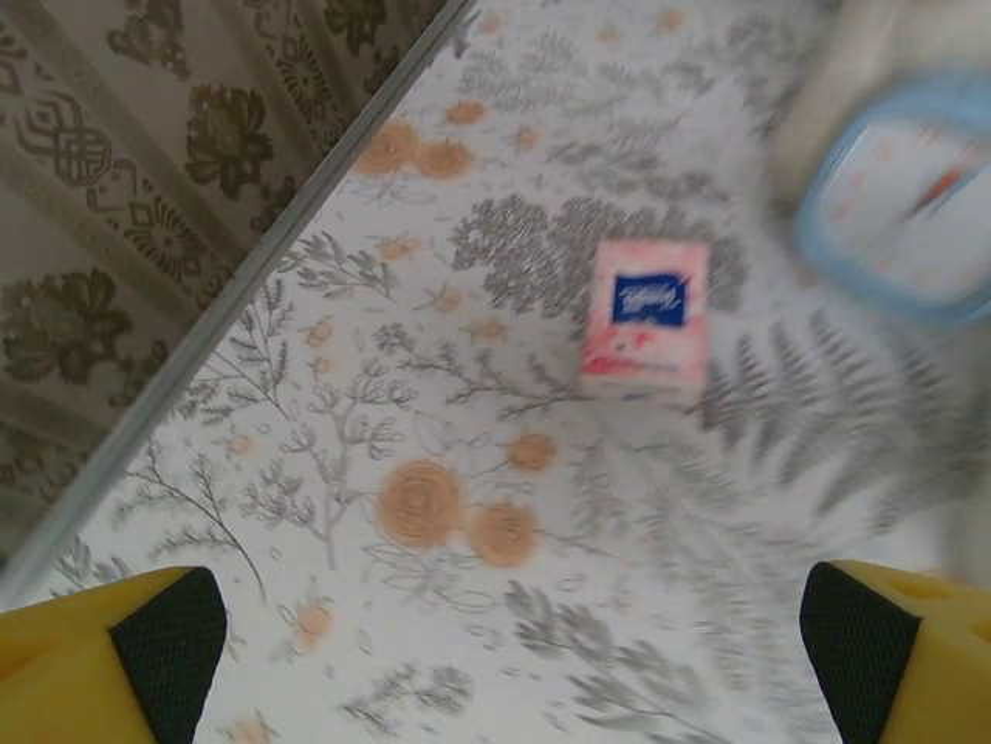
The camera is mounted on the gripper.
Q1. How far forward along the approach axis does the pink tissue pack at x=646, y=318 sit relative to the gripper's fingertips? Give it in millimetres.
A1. 181 mm.

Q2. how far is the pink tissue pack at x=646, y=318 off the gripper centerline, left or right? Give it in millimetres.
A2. Right 62 mm.

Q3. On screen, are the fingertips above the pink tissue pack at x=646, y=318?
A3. No.

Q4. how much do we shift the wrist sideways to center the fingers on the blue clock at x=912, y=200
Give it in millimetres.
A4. Right 168 mm.

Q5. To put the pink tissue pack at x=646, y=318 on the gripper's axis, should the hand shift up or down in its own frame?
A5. Down.

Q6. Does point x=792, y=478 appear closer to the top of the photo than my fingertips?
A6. Yes.

